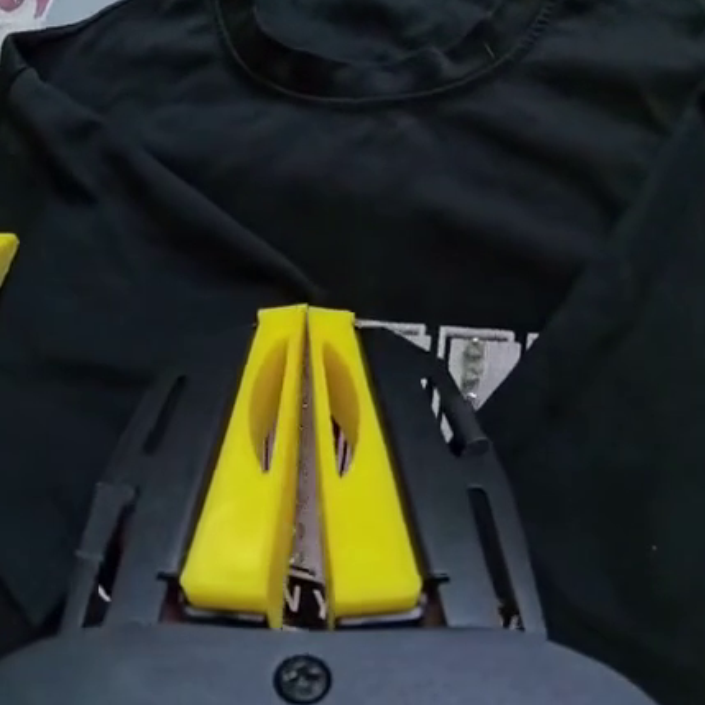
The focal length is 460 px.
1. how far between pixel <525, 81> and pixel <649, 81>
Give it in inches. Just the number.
3
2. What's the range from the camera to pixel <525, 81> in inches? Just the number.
8
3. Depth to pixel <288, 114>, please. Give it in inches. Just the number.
9
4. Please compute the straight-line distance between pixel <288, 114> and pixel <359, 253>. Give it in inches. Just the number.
4
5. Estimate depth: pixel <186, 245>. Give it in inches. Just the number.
9
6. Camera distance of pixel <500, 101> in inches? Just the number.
9
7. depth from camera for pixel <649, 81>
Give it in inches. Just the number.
8
